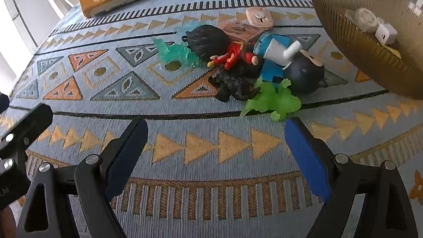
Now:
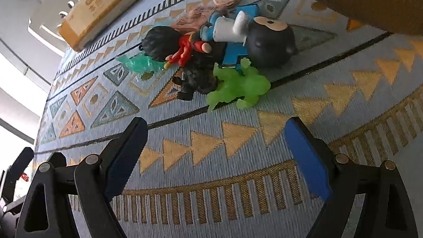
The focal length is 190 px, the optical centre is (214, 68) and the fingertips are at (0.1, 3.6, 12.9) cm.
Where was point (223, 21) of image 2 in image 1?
[276, 43]
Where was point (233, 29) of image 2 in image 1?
[284, 53]
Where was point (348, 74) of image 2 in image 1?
[352, 114]
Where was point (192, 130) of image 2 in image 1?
[220, 130]
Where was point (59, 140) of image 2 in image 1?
[43, 101]
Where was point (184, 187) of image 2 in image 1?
[206, 183]
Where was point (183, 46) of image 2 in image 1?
[231, 52]
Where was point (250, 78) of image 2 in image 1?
[286, 96]
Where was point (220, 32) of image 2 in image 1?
[271, 51]
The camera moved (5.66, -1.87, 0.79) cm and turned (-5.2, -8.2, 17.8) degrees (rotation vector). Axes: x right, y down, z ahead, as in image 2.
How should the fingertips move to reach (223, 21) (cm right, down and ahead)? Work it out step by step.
Same point in image 1: (276, 43)
Lens distortion: small
With the camera's turn undone = (276, 43) rotated by (5.2, 8.2, -17.8) degrees = (295, 0)
Shift in x = 295 − 223 = 72 px
Pixels from centre = 295 − 214 = 81 px
Depth = (focal length × move right − pixels from centre × move ahead) / shift = (190 × 5.66 − 81 × 0.79) / 72 = (1075.4 − 63.99) / 72 = 1011.41 / 72 = 14.0 cm
Right of the camera = (x − centre x) × depth / focal length = (223 − 214) × 14.0 / 190 = 0.7 cm
Down from the camera = (y − centre y) × depth / focal length = (21 − 68) × 14.0 / 190 = -3.5 cm
From the fingertips = (right, down, depth) − fingertips = (0.7, -3.5, 14.0) − (0.1, 3.6, 12.9) = (0.6, -7.1, 1.1) cm
Between the fingers? no
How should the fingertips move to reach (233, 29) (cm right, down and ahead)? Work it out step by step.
Same point in image 1: (284, 53)
Lens distortion: small
With the camera's turn undone = (284, 53) rotated by (5.2, 8.2, -17.8) degrees = (306, 7)
Shift in x = 306 − 233 = 73 px
Pixels from centre = 306 − 214 = 92 px
Depth = (focal length × move right − pixels from centre × move ahead) / shift = (190 × 5.66 − 92 × 0.79) / 73 = (1075.4 − 72.68) / 73 = 1002.72 / 73 = 13.7 cm
Right of the camera = (x − centre x) × depth / focal length = (233 − 214) × 13.7 / 190 = 1.4 cm
Down from the camera = (y − centre y) × depth / focal length = (29 − 68) × 13.7 / 190 = -2.8 cm
From the fingertips = (right, down, depth) − fingertips = (1.4, -2.8, 13.7) − (0.1, 3.6, 12.9) = (1.3, -6.4, 0.8) cm
Between the fingers? no
